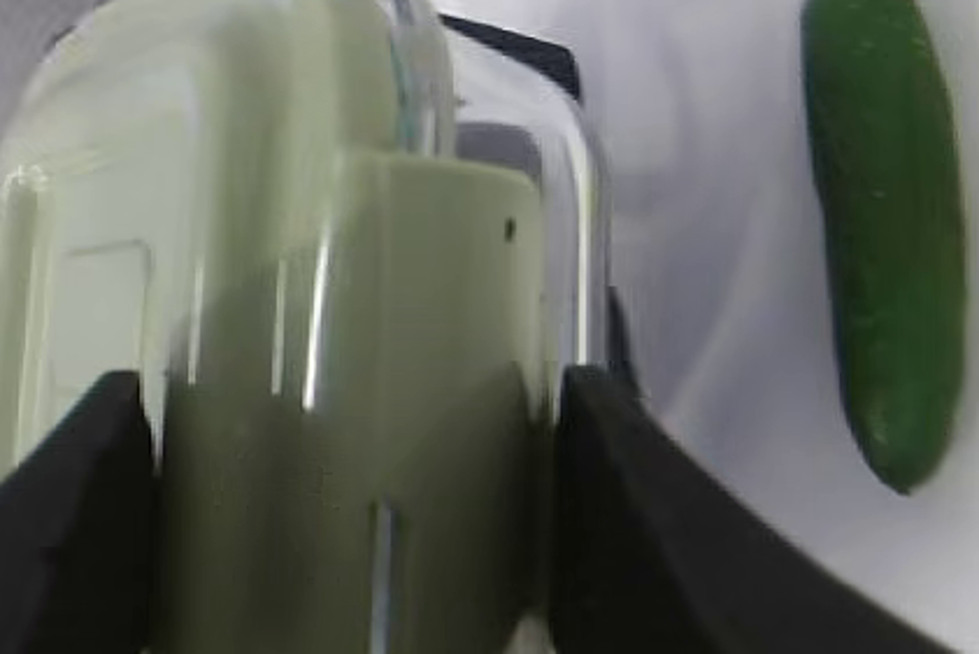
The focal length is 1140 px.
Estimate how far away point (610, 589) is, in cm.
9.4
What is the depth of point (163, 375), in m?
0.12
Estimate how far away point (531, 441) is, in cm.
11.0
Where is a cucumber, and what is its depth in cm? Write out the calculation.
Location: (882, 138)
Edge pixels: (825, 230), (963, 213)
Apparent size = sqrt((963 - 825)**2 + (230 - 213)**2) = 139 px
Real size ~ 4.2 cm
Depth = focal length * real size / apparent size = 1140 * 4.2 / 139 = 34.4 cm
